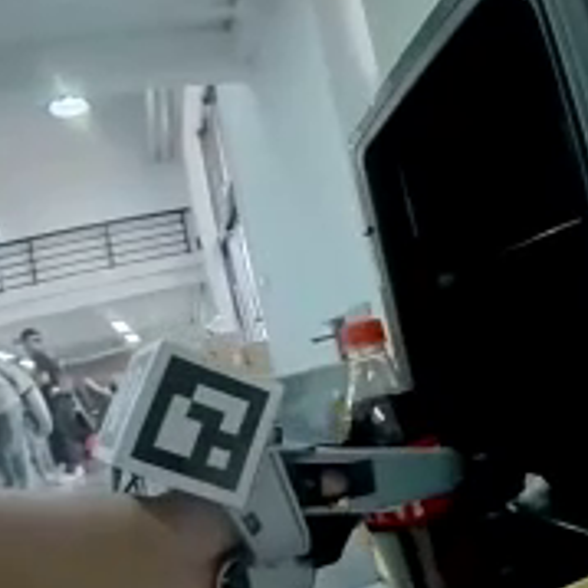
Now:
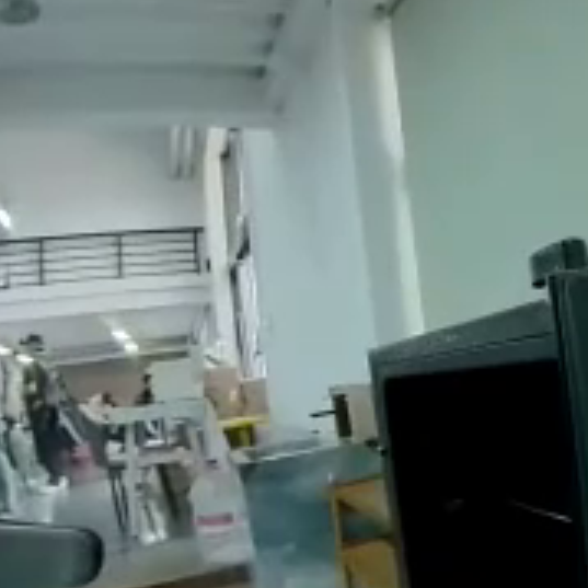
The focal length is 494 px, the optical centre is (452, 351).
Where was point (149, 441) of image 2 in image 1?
hidden
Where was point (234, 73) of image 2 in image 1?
[203, 29]
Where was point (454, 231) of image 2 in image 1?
hidden
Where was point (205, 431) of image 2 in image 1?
hidden
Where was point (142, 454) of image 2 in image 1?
hidden
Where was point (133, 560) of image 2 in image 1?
hidden
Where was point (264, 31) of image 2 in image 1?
out of view
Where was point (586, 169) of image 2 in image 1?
hidden
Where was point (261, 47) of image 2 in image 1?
out of view
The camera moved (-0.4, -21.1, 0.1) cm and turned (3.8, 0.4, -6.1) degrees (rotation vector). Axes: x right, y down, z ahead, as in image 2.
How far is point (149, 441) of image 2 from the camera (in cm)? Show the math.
Same point in image 1: hidden, so can't triangulate
Depth ≈ 276.5 cm
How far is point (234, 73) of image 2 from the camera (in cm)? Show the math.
Same point in image 1: (203, 29)
Lens distortion: too large to triangulate
Depth ≈ 269.9 cm
